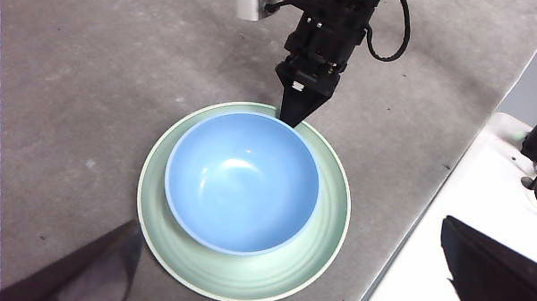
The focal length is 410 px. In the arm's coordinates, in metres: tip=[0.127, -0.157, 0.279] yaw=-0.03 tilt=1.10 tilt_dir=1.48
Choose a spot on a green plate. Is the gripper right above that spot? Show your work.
Green plate: pixel (265, 278)
Spot straight below the gripper: below the image
Gap right in the image ≈ 0.004 m
Gap up in the image ≈ 0.089 m
Image right, in the arm's axes = (cos(yaw), sin(yaw)) = (cos(-0.03), sin(-0.03)) = (1.000, -0.030)
Image up, in the arm's axes = (-sin(yaw), cos(yaw)) = (0.030, 1.000)
Move = gap right × image right + gap up × image up = 0.004 × (1.000, -0.030) + 0.089 × (0.030, 1.000) = (0.007, 0.089) m
Goal = tip + move = (0.127, -0.157) + (0.007, 0.089) = (0.134, -0.068) m
Distance to move = √(0.007² + 0.089²) = 0.089 m
Lined up (within 0.02 m)? 0.089 ≥ 0.02, so no
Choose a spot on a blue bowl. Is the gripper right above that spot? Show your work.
Blue bowl: pixel (243, 182)
Spot straight below the gripper: below the image
Gap right in the image ≈ -0.023 m
Gap up in the image ≈ 0.191 m
Image right, in the arm's axes = (cos(yaw), sin(yaw)) = (cos(-0.03), sin(-0.03)) = (1.000, -0.030)
Image up, in the arm's axes = (-sin(yaw), cos(yaw)) = (0.030, 1.000)
Move = gap right × image right + gap up × image up = -0.023 × (1.000, -0.030) + 0.191 × (0.030, 1.000) = (-0.017, 0.192) m
Goal = tip + move = (0.127, -0.157) + (-0.017, 0.192) = (0.110, 0.035) m
Distance to move = √((-0.017)² + 0.192²) = 0.193 m
Lined up (within 0.02 m)? 0.193 ≥ 0.02, so no
